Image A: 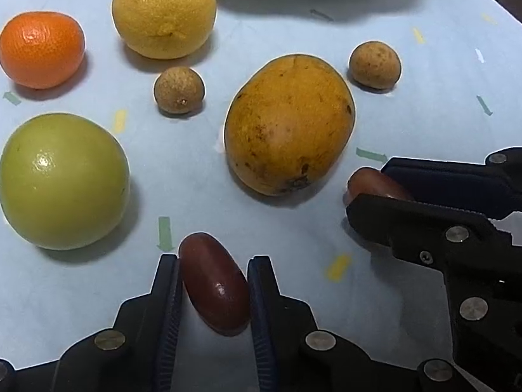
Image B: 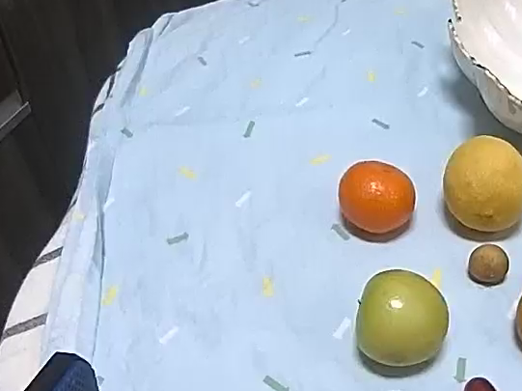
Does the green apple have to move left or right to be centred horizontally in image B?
left
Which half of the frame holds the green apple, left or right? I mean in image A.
left
